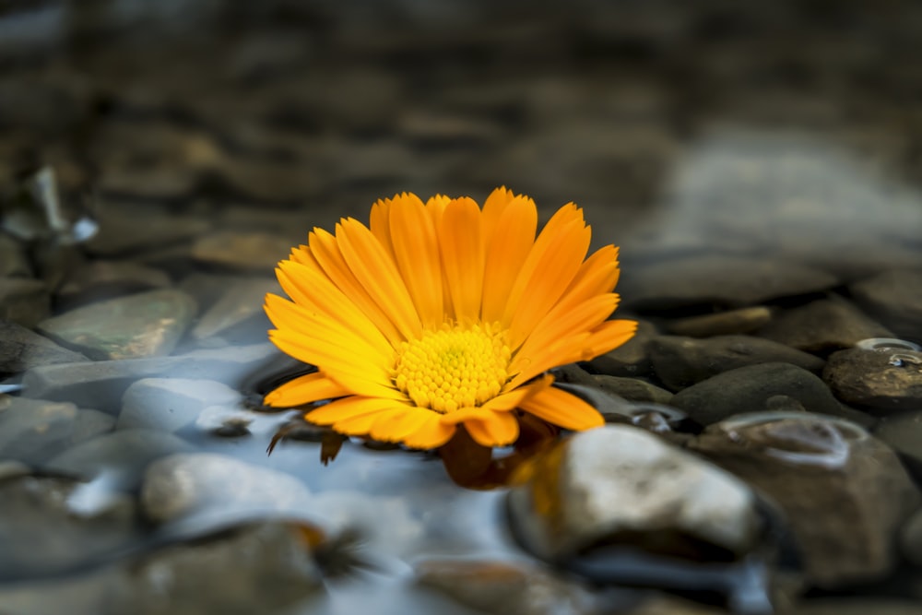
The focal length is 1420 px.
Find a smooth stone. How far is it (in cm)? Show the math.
Location: (125, 372)
Edges: (24, 389), (278, 356)
Span in pixels = √((278 - 24)² + (389 - 356)²) = 256 px
Real span ≈ 4.5 cm
Depth = focal length · real span / span in pixels = 1420 · 4.5 / 256 = 25.0 cm
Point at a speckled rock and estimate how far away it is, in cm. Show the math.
Location: (717, 356)
Edges: (651, 360), (821, 360)
Span in pixels = 821 - 651 = 170 px
Real span ≈ 3.1 cm
Depth = focal length · real span / span in pixels = 1420 · 3.1 / 170 = 25.9 cm
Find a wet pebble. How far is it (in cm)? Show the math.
Location: (717, 281)
Edges: (618, 289), (833, 277)
Span in pixels = √((833 - 618)² + (289 - 277)²) = 215 px
Real span ≈ 4.4 cm
Depth = focal length · real span / span in pixels = 1420 · 4.4 / 215 = 29.1 cm
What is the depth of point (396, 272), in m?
0.24
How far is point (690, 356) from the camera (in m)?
0.26
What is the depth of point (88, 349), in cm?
25.9
